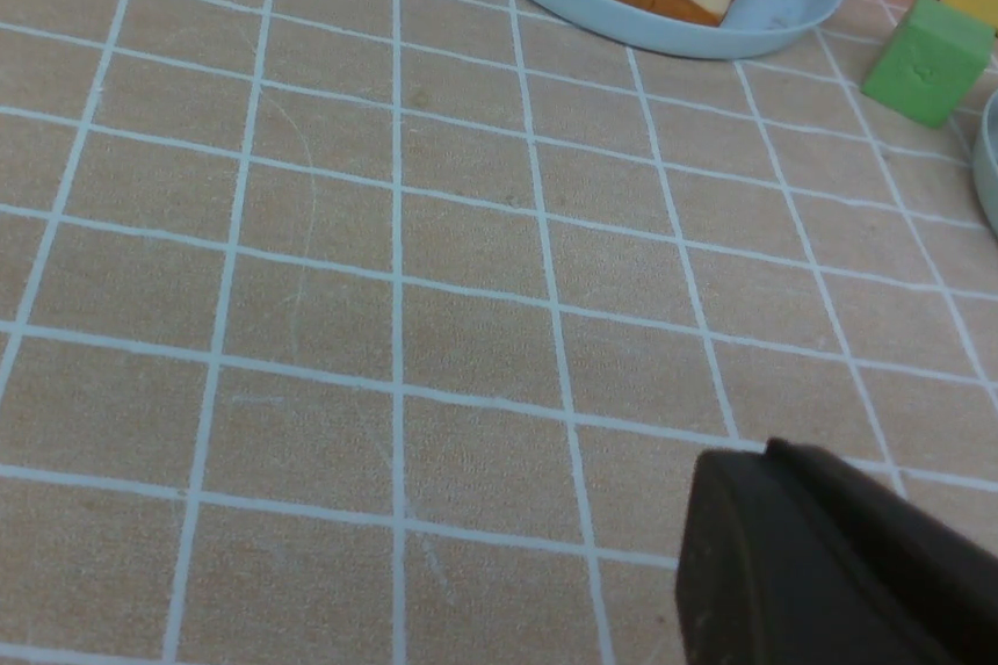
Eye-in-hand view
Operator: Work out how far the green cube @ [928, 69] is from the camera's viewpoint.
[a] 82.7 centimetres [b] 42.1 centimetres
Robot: [b]
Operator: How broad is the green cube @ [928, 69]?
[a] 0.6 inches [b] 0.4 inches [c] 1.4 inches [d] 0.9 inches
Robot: [c]
